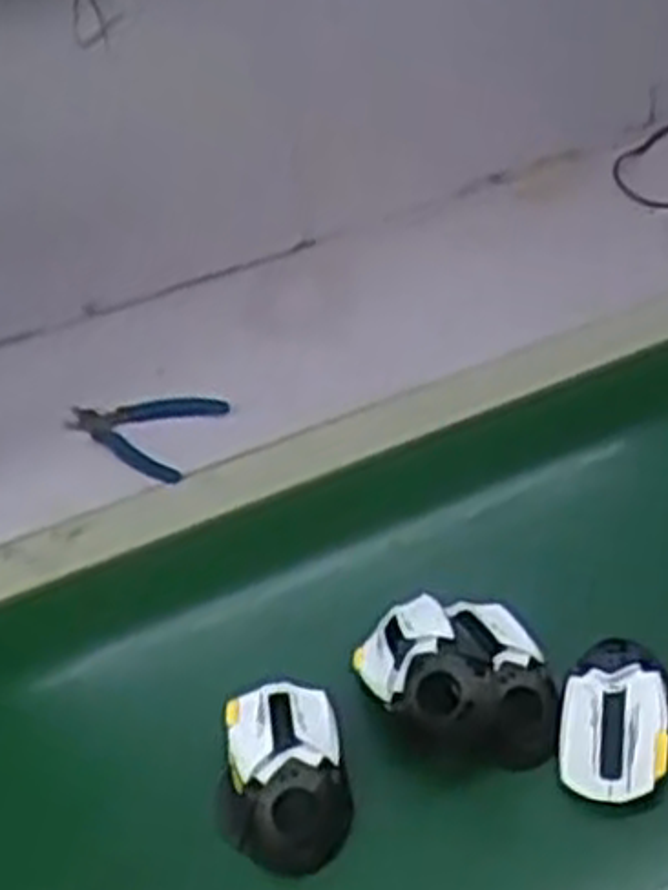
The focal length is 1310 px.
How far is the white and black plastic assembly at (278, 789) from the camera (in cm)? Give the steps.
Opposite edges: (285, 680), (285, 876)
Physical size across the line of sight ≈ 11.4 cm
Size in pixels = 876 - 680 = 196 px
Depth = focal length · physical size / size in pixels = 1310 · 11.4 / 196 = 76.2 cm
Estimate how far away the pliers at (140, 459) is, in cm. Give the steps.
Opposite edges: (64, 425), (231, 409)
Physical size across the line of sight ≈ 12.8 cm
Size in pixels = √((231 - 64)² + (425 - 409)²) = 168 px
Depth = focal length · physical size / size in pixels = 1310 · 12.8 / 168 = 99.8 cm
